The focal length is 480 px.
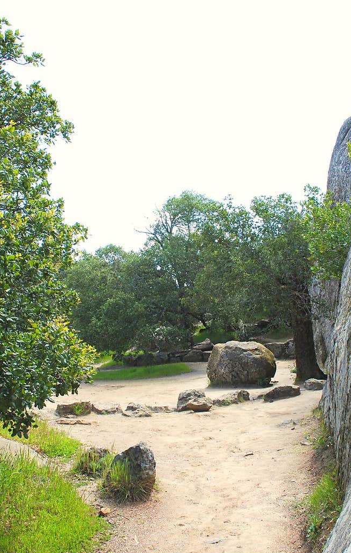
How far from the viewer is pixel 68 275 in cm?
3565

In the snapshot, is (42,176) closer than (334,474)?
No

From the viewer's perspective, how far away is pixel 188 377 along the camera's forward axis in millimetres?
25573

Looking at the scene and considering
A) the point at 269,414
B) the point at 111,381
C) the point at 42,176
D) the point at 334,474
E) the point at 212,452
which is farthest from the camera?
the point at 111,381

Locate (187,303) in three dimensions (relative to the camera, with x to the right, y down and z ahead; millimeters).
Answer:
(825, 1808, 32224)

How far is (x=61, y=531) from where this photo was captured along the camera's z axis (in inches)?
246

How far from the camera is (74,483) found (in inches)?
327

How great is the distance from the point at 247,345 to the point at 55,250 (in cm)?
1495

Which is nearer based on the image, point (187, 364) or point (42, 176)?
point (42, 176)

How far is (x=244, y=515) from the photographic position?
7006mm

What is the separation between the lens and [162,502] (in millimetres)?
7807

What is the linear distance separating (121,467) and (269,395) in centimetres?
895

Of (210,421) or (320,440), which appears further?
(210,421)

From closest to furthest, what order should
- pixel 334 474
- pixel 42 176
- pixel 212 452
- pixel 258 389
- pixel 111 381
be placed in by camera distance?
pixel 334 474
pixel 42 176
pixel 212 452
pixel 258 389
pixel 111 381

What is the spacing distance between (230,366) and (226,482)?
11.8 metres

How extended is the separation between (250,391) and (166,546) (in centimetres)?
1221

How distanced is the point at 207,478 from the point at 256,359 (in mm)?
11604

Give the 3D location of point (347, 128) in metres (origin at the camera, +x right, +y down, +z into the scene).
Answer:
(6.50, -5.54, 18.60)

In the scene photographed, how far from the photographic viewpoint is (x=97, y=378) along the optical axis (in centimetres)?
2954

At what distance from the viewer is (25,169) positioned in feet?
25.7

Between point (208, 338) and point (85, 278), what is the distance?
33.9 feet

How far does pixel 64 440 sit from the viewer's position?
1072 cm

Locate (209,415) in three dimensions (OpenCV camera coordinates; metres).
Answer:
(1.04, 4.20, 14.40)
